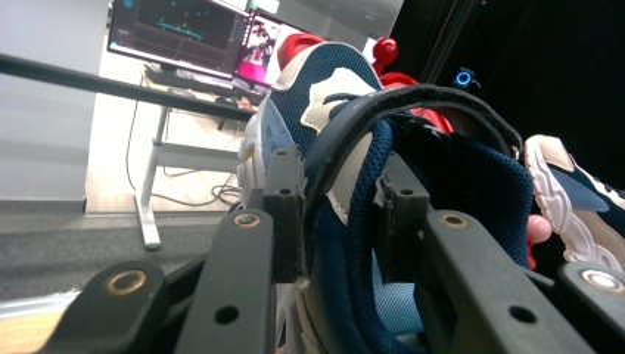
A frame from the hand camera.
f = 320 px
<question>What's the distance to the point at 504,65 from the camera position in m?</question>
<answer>1.409</answer>
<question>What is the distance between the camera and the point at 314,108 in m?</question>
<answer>0.161</answer>
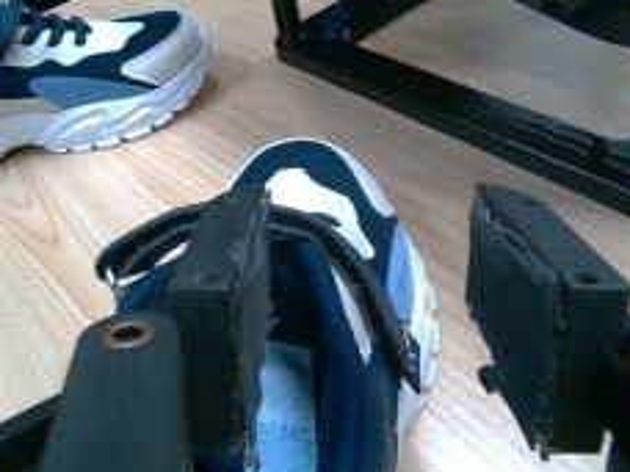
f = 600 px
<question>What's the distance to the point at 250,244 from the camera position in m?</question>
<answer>0.086</answer>
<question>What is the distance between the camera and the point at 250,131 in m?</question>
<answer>0.347</answer>
